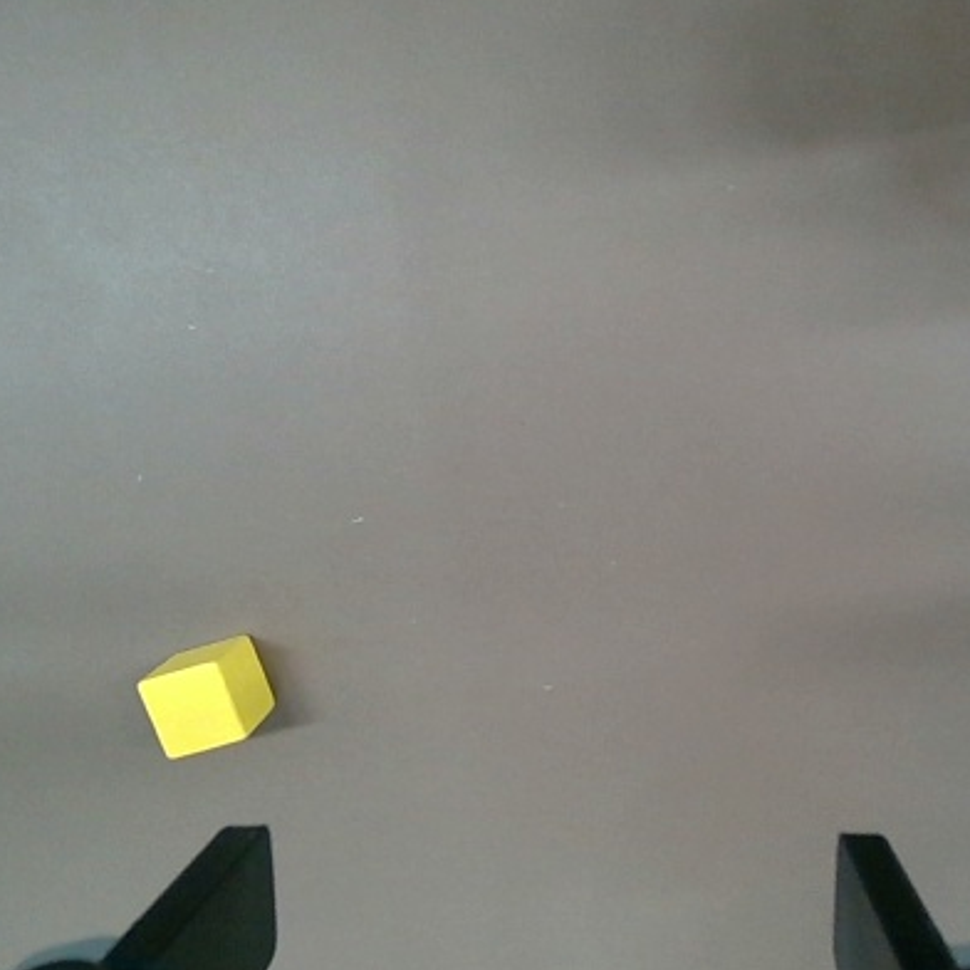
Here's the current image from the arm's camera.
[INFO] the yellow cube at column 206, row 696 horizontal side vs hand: left
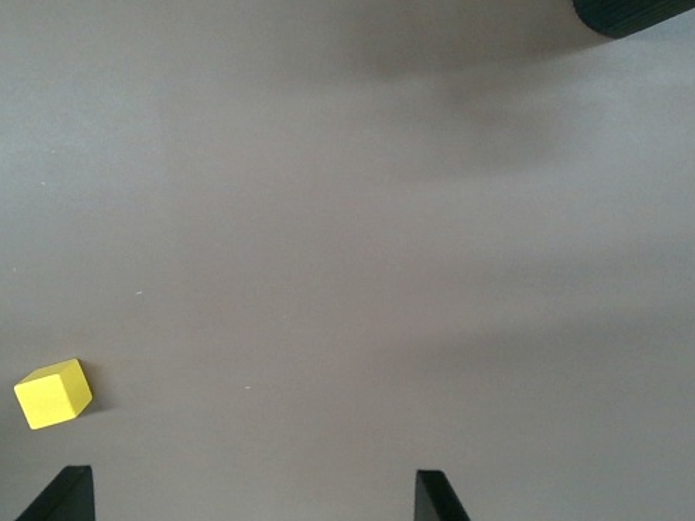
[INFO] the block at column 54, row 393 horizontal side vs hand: left
